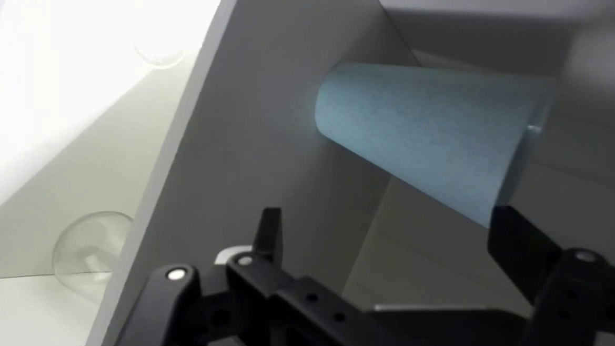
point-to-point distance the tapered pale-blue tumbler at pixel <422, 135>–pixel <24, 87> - 0.34 metres
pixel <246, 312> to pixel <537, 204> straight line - 0.35 metres
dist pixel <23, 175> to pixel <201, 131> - 0.28 metres
